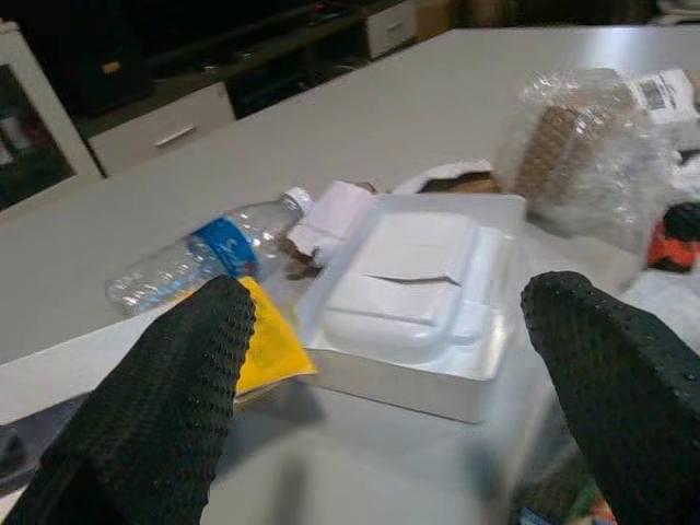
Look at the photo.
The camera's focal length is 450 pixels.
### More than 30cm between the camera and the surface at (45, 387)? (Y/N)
N

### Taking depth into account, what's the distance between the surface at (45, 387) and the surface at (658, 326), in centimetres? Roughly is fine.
about 22cm

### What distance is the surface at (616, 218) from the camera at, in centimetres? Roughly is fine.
about 26cm

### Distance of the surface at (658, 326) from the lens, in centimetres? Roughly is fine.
about 7cm

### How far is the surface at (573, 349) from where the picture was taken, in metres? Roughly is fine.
about 0.08m

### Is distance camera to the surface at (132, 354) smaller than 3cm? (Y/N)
N

